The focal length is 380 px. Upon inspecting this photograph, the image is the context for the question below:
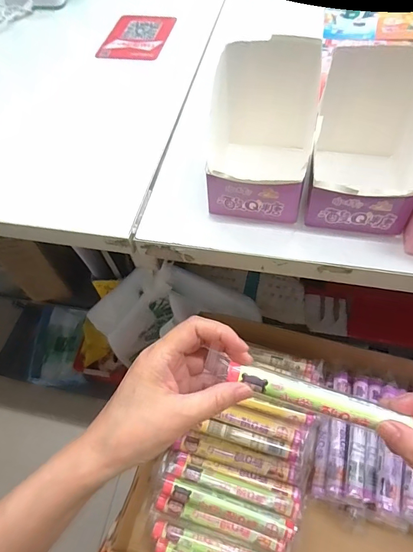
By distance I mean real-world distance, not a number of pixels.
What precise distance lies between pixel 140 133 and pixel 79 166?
0.146 m

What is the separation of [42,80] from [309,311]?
63.2 cm

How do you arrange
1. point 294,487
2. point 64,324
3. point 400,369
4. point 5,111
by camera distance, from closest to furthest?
point 294,487, point 400,369, point 5,111, point 64,324

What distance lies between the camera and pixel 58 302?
0.774 metres

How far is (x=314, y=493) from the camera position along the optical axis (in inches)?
16.71

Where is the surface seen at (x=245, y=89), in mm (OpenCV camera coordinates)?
(37, -175, 356)

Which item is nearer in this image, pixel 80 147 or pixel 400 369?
pixel 400 369

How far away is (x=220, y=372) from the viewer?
0.300m

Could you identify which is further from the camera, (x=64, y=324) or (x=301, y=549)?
(x=64, y=324)

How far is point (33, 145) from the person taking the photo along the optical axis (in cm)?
70.5

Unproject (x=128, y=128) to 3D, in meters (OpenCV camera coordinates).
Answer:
(-0.162, -0.307, 0.792)

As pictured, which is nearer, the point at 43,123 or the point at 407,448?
the point at 407,448

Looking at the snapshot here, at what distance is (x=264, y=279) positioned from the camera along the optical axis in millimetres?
702

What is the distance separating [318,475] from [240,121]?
1.306ft

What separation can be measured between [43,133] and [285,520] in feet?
2.388

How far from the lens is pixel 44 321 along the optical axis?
109.7cm

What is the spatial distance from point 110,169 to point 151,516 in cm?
64.7

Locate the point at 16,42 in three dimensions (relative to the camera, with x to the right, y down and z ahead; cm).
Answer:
(-31.9, -39.2, 64.0)

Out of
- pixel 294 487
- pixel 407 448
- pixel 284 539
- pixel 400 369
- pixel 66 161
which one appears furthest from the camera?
pixel 66 161

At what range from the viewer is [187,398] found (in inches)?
10.63

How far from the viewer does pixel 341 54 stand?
1.024 feet

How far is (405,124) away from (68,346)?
3.292 ft

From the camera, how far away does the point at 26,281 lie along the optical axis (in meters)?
0.713
